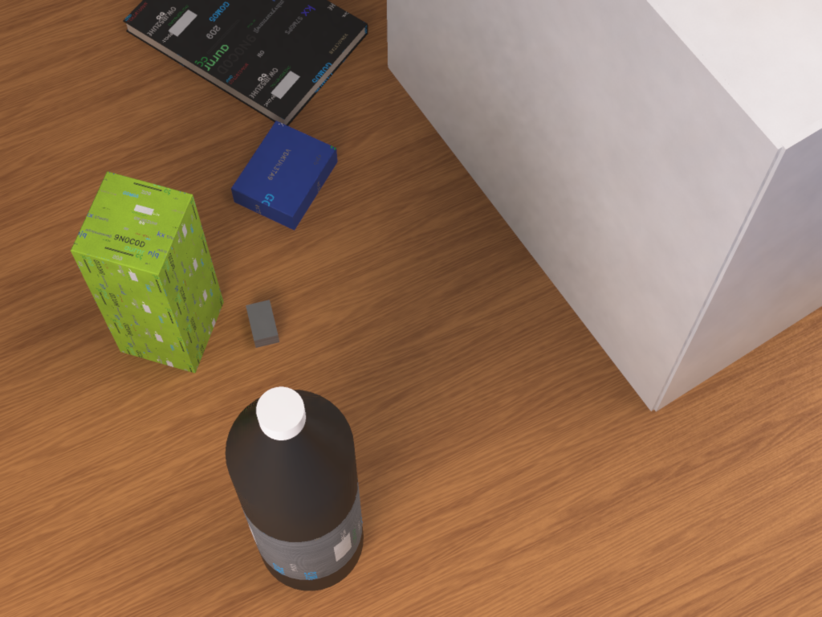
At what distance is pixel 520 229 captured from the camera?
4.004ft

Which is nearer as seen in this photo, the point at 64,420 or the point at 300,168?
the point at 64,420

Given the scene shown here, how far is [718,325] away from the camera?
1035 millimetres

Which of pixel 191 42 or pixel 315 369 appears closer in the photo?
pixel 315 369

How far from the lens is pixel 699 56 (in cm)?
79.8

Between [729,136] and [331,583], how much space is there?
19.90 inches

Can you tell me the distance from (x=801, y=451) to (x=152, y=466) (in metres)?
0.561

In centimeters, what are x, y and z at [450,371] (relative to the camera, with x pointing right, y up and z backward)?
(3.5, -5.6, -118.1)

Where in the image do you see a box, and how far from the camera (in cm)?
[150,271], 100.0 cm

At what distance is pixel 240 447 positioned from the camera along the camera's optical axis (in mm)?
881

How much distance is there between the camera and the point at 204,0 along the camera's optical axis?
1.328 m

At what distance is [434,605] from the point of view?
3.589 ft

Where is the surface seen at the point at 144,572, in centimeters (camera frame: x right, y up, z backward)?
(-22.2, -21.9, -110.4)

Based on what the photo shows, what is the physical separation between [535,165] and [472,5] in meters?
0.144

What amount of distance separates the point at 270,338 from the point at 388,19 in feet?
1.053

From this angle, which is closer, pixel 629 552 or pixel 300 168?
pixel 629 552

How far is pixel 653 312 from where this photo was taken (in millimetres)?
1049

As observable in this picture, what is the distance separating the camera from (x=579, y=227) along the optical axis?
3.594 feet

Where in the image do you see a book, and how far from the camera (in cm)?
(253, 46), 130.5 cm
